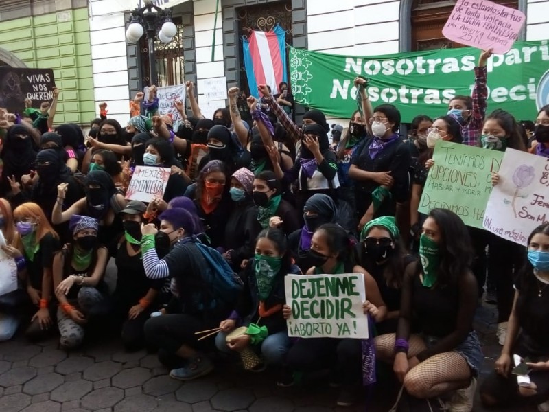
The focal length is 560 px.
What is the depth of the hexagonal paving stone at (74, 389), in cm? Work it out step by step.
Edges: (50, 395), (92, 386)
Real size ≈ 31.0 cm
Apparent size = sqrt((92 - 50)^2 + (395 - 386)^2) = 43 px
Depth = focal length * real size / apparent size = 560 * 31.0 / 43 = 403.7 cm
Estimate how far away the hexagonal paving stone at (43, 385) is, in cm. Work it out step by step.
Edges: (23, 387), (63, 379)
Real size ≈ 31.0 cm
Apparent size = sqrt((63 - 23)^2 + (387 - 379)^2) = 41 px
Depth = focal length * real size / apparent size = 560 * 31.0 / 41 = 423.4 cm
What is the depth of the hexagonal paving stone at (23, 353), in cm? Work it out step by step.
Edges: (0, 352), (40, 352)
Real size ≈ 34.8 cm
Apparent size = 40 - 0 = 40 px
Depth = focal length * real size / apparent size = 560 * 34.8 / 40 = 487.2 cm
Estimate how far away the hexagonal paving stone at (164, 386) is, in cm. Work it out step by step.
Edges: (142, 391), (181, 382)
Real size ≈ 29.0 cm
Apparent size = sqrt((181 - 142)^2 + (391 - 382)^2) = 40 px
Depth = focal length * real size / apparent size = 560 * 29.0 / 40 = 406.0 cm
